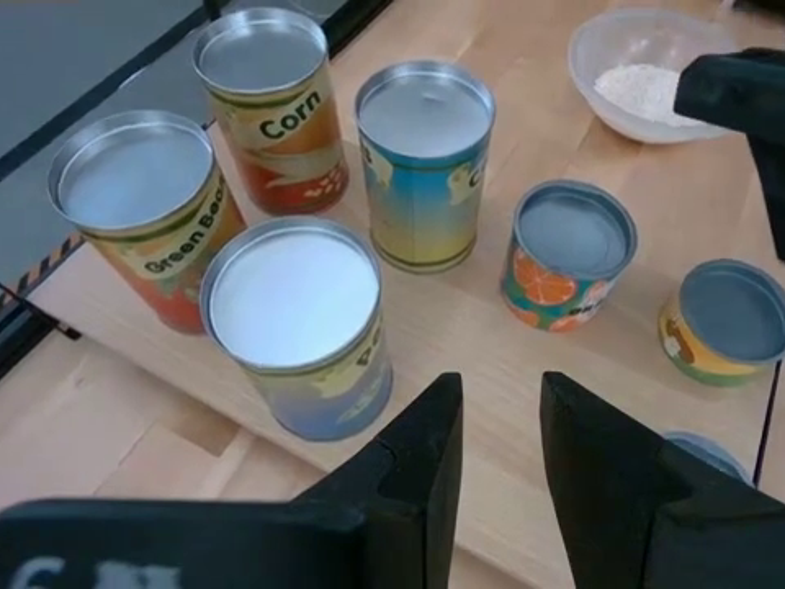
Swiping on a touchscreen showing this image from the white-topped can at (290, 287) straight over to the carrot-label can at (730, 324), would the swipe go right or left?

right

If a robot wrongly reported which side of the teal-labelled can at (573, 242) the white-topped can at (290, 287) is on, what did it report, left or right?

right

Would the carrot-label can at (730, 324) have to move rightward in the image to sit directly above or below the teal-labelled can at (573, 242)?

no

